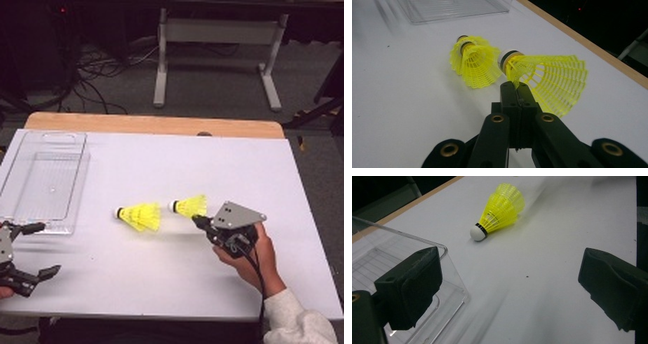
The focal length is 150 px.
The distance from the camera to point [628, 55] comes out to 135 cm.
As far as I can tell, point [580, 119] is 22 cm from the camera.
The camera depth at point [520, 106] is 8 cm.
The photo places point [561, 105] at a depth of 14 cm.
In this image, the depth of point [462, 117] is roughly 19 cm.
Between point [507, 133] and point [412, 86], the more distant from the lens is point [412, 86].
